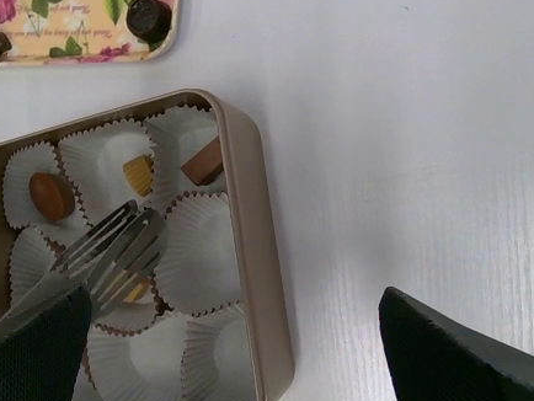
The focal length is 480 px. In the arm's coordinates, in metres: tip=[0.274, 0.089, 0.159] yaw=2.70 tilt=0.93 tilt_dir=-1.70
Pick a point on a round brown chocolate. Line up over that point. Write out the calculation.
Round brown chocolate: pixel (148, 19)
Going straight down, the gripper lands at: (330, 269)
Gap right in the picture ≈ -0.112 m
Gap up in the picture ≈ 0.155 m
Picture right, in the arm's axes = (cos(yaw), sin(yaw)) = (cos(2.70), sin(2.70)) = (-0.904, 0.427)
Picture up, in the arm's axes = (-sin(yaw), cos(yaw)) = (-0.427, -0.904)
Move = gap right · picture right + gap up · picture up = -0.112 · (-0.904, 0.427) + 0.155 · (-0.427, -0.904) = (0.035, -0.188) m
Target = tip + move = (0.274, 0.089) + (0.035, -0.188) = (0.309, -0.099) m
Distance to move = √(0.035² + (-0.188)²) = 0.191 m
Lined up to begin with (within 0.02 m)? 0.191 ≥ 0.02, so no
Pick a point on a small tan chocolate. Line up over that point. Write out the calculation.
Small tan chocolate: pixel (203, 169)
Going straight down, the gripper lands at: (330, 269)
Gap right in the picture ≈ -0.072 m
Gap up in the picture ≈ 0.059 m
Picture right, in the arm's axes = (cos(yaw), sin(yaw)) = (cos(2.70), sin(2.70)) = (-0.904, 0.427)
Picture up, in the arm's axes = (-sin(yaw), cos(yaw)) = (-0.427, -0.904)
Move = gap right · picture right + gap up · picture up = -0.072 · (-0.904, 0.427) + 0.059 · (-0.427, -0.904) = (0.040, -0.084) m
Target = tip + move = (0.274, 0.089) + (0.040, -0.084) = (0.314, 0.005) m
Distance to move = √(0.040² + (-0.084)²) = 0.093 m
Lined up to begin with (within 0.02 m)? 0.093 ≥ 0.02, so no
